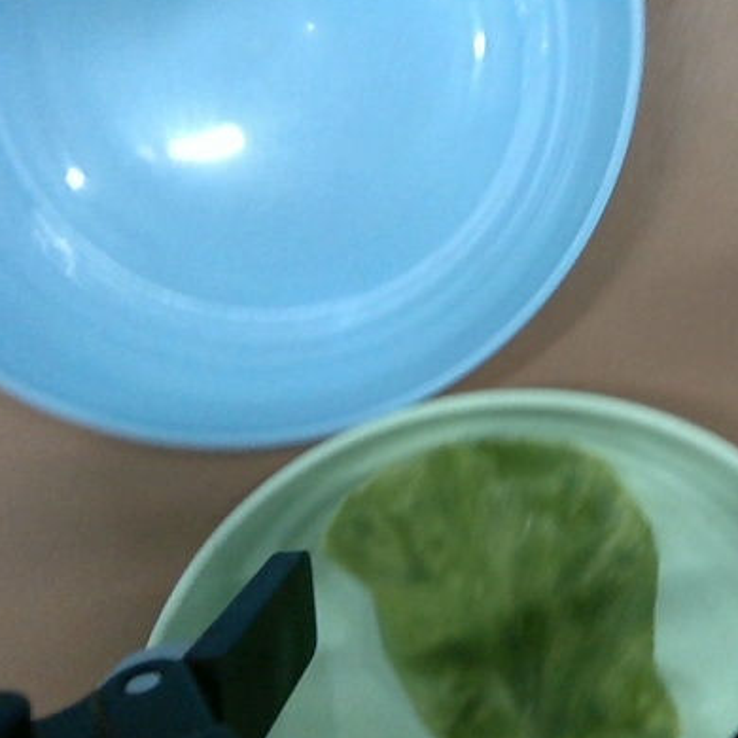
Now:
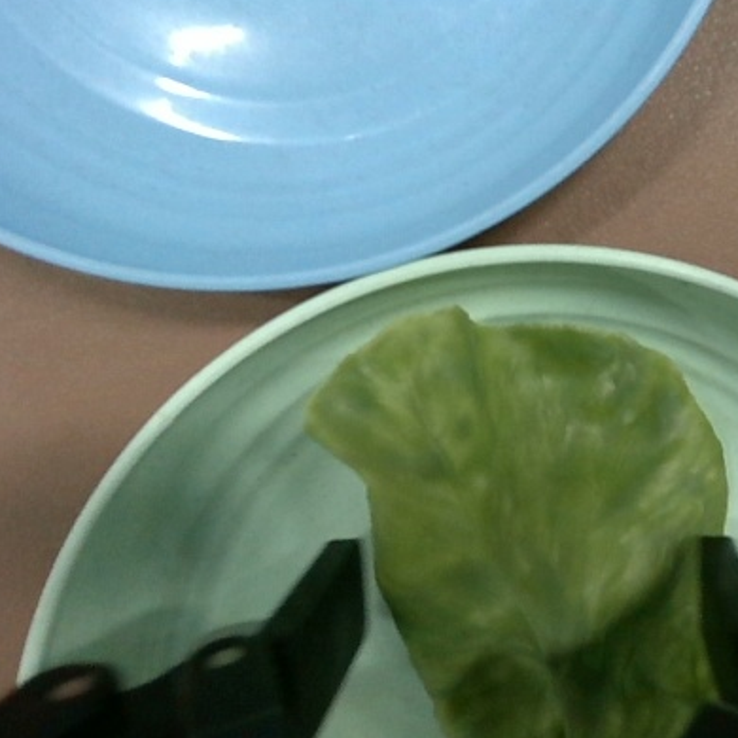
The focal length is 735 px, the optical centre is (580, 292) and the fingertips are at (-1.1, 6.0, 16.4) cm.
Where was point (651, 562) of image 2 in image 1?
[598, 620]
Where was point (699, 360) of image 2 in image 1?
[631, 458]
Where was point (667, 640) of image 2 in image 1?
[614, 679]
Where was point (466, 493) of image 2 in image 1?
[444, 589]
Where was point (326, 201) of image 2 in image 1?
[330, 358]
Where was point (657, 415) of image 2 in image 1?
[595, 506]
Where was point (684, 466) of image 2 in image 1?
[619, 544]
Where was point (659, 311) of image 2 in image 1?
[596, 426]
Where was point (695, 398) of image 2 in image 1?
[626, 489]
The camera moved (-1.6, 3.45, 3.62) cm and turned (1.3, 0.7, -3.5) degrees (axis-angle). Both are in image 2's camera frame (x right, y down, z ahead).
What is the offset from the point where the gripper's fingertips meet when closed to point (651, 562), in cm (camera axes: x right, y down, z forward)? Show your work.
Match in image 1: (598, 620)
Lens distortion: small
With the camera's turn undone = (598, 620) rotated by (-1.3, -0.7, 3.5) degrees = (568, 640)
Disparity in x = 568 - 651 = -83 px
Pixels from centre = 568 - 580 = -12 px
Depth = (focal length · move right - pixels from centre · move ahead) / disparity = (735 · (-1.6) - (-12) · 3.62) / (-83) = (-1176 - (-43.44)) / (-83) = -1132.56 / (-83) = 13.6 cm
Right of the camera = (x - centre x) · depth / focal length = (651 - 580) · 13.6 / 735 = 1.3 cm
Down from the camera = (y - centre y) · depth / focal length = (562 - 292) · 13.6 / 735 = 5.0 cm
Offset = (right, down, depth) - fingertips = (1.3, 5.0, 13.6) - (-1.1, 6.0, 16.4) = (2.4, -1.0, -2.8) cm
Would closing now pinch that exact spot? maybe
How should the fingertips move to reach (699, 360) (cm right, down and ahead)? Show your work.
Match in image 1: (631, 458)
Lens distortion: small
With the camera's turn undone = (631, 458) rotated by (-1.3, -0.7, 3.5) degrees = (611, 478)
Disparity in y = 478 - 360 = 118 px
Pixels from centre = 478 - 292 = 186 px
Depth = (focal length · move down - pixels from centre · move ahead) / disparity = (735 · 3.45 - 186 · 3.62) / 118 = (2535.75 - 673.32) / 118 = 1862.43 / 118 = 15.8 cm
Right of the camera = (x - centre x) · depth / focal length = (699 - 580) · 15.8 / 735 = 2.6 cm
Down from the camera = (y - centre y) · depth / focal length = (360 - 292) · 15.8 / 735 = 1.5 cm
Offset = (right, down, depth) - fingertips = (2.6, 1.5, 15.8) - (-1.1, 6.0, 16.4) = (3.7, -4.5, -0.6) cm
Would closing now pinch that exact spot? no
